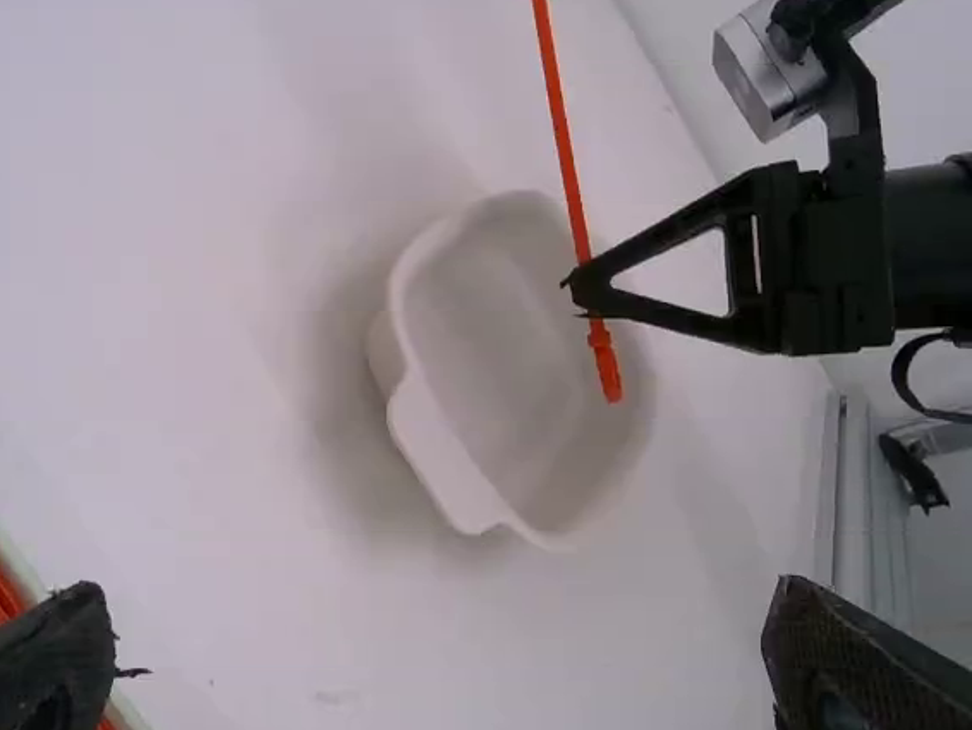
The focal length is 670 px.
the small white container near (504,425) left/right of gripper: right
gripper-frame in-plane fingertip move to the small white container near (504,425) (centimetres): 3.3 to the right / 9.8 down
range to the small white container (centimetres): 33.4
